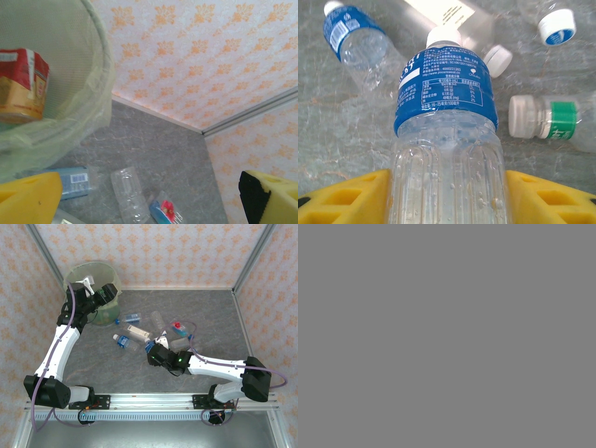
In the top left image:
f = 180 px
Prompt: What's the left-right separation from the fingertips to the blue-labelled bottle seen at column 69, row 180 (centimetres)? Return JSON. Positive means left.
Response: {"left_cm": 14.4}

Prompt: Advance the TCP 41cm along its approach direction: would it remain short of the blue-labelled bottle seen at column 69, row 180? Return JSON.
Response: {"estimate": false}

